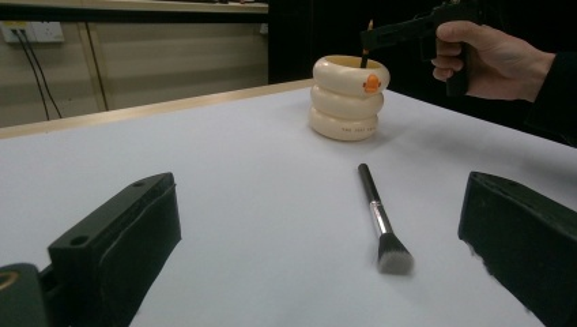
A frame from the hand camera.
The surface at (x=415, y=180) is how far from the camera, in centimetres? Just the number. 33.2
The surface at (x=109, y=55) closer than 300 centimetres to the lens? Yes.
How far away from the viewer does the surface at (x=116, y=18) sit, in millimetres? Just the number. 940
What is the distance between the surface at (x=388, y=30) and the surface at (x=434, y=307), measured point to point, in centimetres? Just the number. 29.6
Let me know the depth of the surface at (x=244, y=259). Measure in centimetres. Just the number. 21.5
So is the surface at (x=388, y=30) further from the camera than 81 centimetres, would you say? No.
